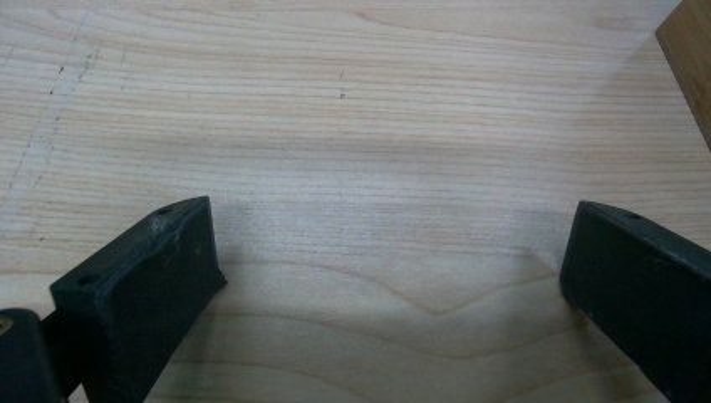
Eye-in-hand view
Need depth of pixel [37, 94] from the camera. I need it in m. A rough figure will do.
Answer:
0.13m
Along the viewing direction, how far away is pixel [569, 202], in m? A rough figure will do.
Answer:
0.11m
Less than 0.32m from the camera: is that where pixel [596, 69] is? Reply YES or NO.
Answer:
YES
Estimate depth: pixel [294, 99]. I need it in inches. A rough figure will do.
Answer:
5in
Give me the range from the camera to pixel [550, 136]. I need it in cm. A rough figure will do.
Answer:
12cm
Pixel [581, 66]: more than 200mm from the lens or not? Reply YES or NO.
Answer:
NO
